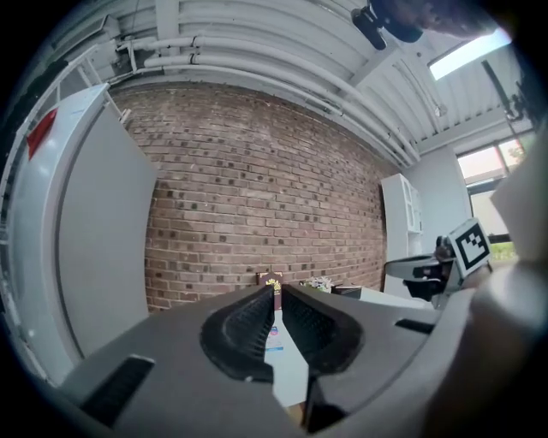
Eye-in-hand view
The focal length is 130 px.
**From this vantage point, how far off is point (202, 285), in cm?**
approx. 63.0 cm

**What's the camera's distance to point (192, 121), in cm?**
approx. 70.9 cm

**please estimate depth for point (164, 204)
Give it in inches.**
approx. 24.1 in

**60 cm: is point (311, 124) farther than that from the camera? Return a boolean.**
true

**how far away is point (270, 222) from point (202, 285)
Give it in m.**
approx. 0.552 m

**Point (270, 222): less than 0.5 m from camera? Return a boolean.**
false

